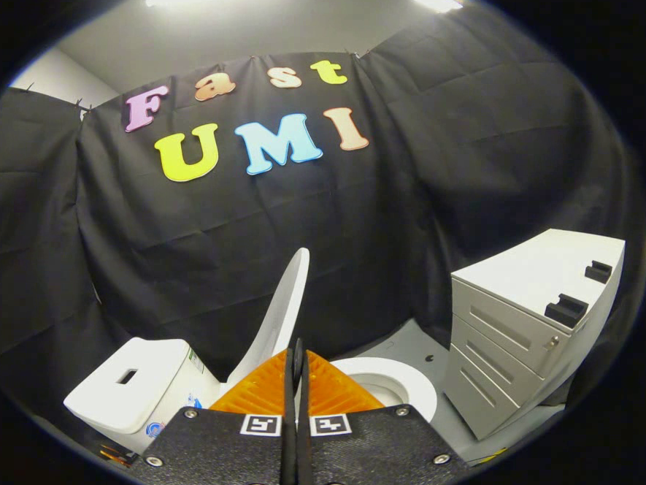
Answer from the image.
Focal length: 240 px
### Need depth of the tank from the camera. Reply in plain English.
About 24.6 centimetres from the camera.

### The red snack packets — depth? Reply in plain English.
This photo doesn't show any red snack packets.

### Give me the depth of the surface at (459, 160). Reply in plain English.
89.7 centimetres.

